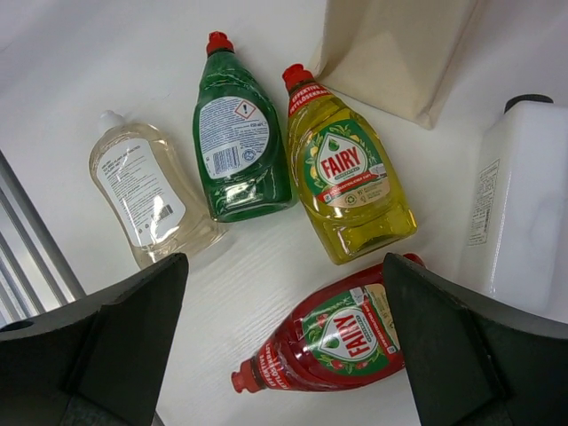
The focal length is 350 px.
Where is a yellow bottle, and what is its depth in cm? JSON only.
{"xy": [349, 177], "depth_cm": 31.6}
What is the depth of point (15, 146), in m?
0.444
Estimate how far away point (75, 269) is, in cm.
40.5
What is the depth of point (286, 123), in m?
0.381
